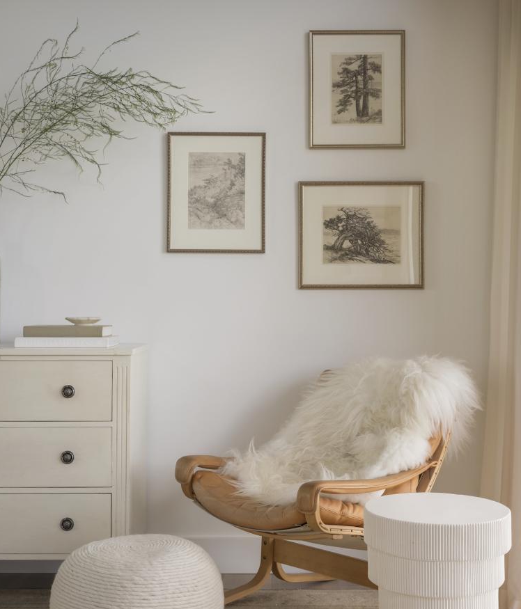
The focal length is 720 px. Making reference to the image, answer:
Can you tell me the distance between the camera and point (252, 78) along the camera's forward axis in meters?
3.35

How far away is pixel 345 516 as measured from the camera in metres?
2.37

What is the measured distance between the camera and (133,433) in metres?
2.86

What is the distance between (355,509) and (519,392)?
826 millimetres

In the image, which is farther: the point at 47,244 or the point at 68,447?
the point at 47,244

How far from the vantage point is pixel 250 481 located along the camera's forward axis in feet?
8.69

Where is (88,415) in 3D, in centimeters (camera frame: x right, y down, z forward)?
(-67, 43, 277)

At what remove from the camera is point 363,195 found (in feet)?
10.9

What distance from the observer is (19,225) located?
3.32 meters

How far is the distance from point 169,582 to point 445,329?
178 centimetres

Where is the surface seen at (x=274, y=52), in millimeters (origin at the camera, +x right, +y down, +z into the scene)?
(60, -1147, 3358)

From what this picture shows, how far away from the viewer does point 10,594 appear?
2.92 m

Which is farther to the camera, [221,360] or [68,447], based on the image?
[221,360]

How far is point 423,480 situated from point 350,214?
4.13 ft

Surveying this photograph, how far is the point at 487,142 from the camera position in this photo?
334 centimetres

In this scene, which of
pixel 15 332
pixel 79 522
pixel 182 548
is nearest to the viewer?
pixel 182 548

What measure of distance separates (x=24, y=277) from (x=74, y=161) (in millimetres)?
579

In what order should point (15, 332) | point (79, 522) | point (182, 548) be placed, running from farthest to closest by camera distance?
1. point (15, 332)
2. point (79, 522)
3. point (182, 548)

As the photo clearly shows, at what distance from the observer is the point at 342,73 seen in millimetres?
3352

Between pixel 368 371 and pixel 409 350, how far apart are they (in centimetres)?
50

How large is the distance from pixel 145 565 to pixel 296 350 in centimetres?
142

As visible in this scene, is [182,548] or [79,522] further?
[79,522]

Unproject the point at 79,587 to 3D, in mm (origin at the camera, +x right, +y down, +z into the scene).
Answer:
(-540, 847, 2112)
